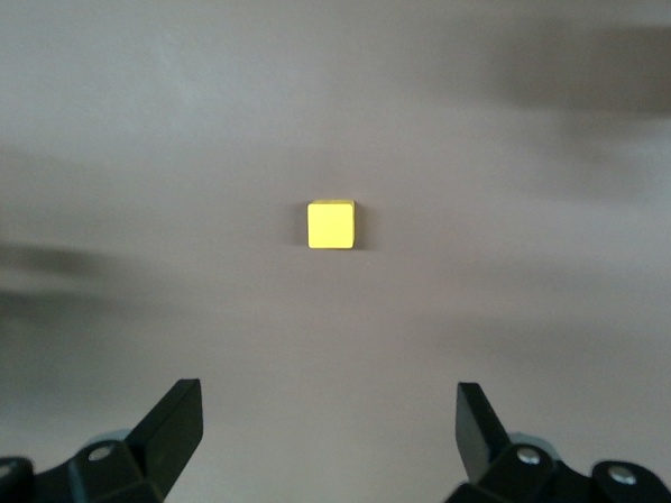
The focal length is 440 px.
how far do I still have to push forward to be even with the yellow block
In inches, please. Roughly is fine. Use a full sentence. The yellow block lies ahead of the gripper tips, along the gripper axis, by 13 in.
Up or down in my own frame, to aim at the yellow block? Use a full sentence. Judging by the wrist camera, the tool tip reaches alignment with the yellow block by moving up.
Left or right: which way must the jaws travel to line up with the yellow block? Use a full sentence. The side of the gripper that the yellow block is on is the left.
